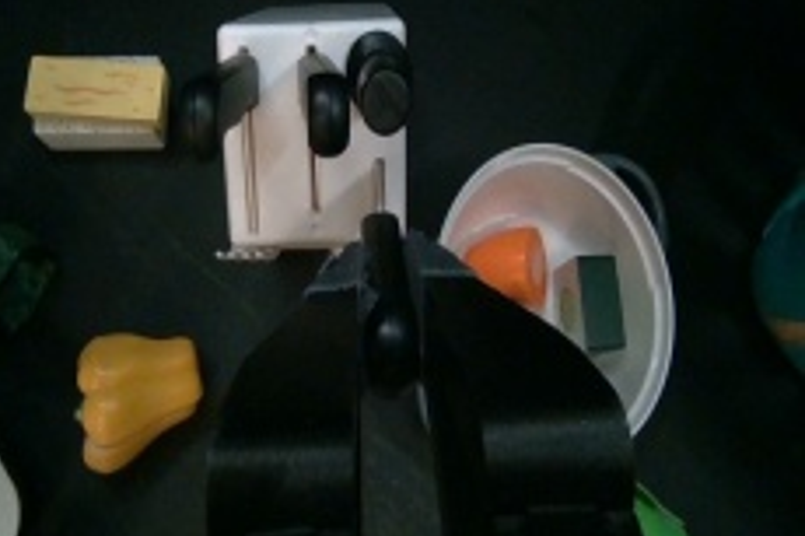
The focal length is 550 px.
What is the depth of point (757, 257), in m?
0.312
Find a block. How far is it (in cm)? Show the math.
Location: (586, 289)
Edges: (557, 310), (619, 299)
Apparent size = √((619 − 557)² + (310 − 299)²) = 63 px
Real size ≈ 3.3 cm
Distance = focal length × real size / apparent size = 550 × 3.3 / 63 = 28.8 cm
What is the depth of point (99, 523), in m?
0.297
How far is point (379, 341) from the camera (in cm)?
11.2
